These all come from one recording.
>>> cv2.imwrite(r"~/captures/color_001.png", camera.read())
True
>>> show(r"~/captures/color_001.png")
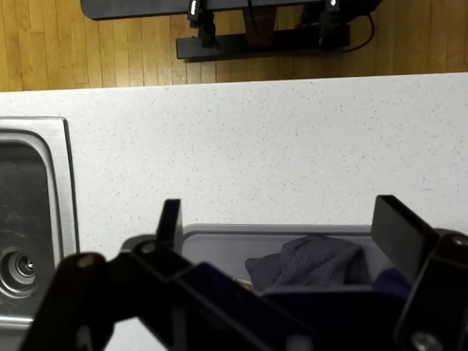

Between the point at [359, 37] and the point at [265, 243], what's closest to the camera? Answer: point at [265, 243]
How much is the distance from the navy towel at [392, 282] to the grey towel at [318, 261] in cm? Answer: 11.9
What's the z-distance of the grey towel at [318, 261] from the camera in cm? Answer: 50.5
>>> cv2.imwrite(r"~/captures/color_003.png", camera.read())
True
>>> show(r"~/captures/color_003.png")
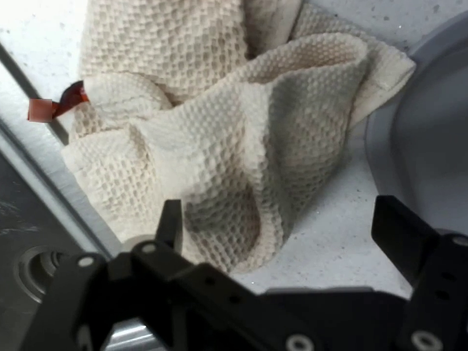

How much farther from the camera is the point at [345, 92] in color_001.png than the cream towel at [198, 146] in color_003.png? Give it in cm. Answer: 36.4
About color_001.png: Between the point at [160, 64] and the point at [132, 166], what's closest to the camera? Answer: point at [132, 166]
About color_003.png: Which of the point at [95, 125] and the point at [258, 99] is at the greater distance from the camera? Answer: point at [95, 125]
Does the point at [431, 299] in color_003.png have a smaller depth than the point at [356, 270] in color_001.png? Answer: yes
